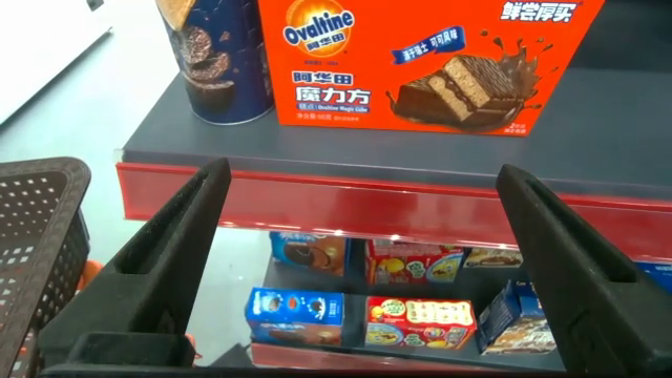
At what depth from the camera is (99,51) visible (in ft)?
6.445

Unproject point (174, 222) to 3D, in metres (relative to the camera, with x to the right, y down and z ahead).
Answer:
(-0.044, 0.008, 0.095)

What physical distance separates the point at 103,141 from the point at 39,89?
53.3 cm

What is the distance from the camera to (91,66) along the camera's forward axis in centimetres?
188.2

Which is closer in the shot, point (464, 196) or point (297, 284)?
point (464, 196)

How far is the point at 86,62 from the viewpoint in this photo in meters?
1.901

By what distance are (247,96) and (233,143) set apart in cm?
3.4

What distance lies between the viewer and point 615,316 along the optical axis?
70 mm

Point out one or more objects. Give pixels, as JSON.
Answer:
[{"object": "black mesh basket", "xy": [30, 231]}]

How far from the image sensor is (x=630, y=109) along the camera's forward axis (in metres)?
0.262

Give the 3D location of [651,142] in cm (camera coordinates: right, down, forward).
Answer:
(22.0, -3.5, 23.9)

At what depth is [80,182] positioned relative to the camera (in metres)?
0.294

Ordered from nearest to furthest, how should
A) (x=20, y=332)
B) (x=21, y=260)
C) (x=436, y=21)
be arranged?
(x=436, y=21) → (x=20, y=332) → (x=21, y=260)

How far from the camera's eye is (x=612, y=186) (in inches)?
8.50

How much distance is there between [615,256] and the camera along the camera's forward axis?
0.269 feet

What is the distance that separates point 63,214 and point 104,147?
1512 mm

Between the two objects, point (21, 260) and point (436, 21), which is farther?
point (21, 260)

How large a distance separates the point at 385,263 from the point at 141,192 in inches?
15.85
